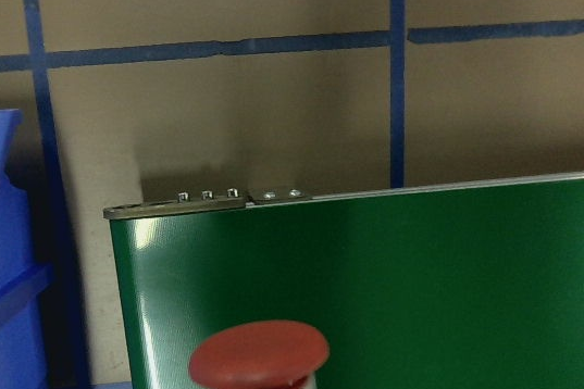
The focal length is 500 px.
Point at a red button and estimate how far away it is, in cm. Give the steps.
Location: (253, 359)
Edge pixels: (190, 360), (325, 360)
Apparent span = 325 - 190 = 135 px
Actual span ≈ 4.1 cm
Distance from the camera = focal length · actual span / apparent span = 500 · 4.1 / 135 = 15.2 cm
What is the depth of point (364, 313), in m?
0.308
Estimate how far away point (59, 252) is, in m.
0.360
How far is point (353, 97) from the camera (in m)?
0.347
